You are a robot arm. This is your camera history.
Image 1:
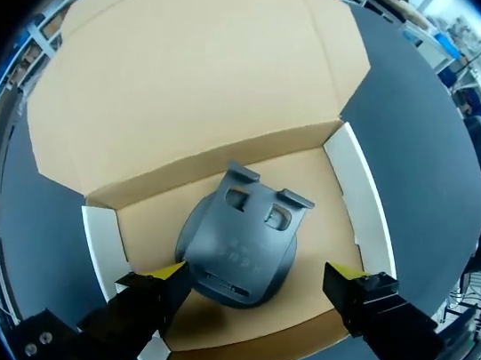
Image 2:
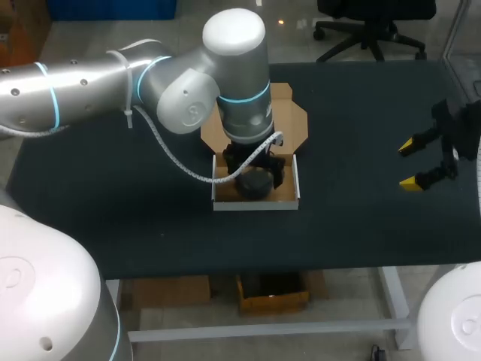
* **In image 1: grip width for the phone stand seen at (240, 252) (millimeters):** 88
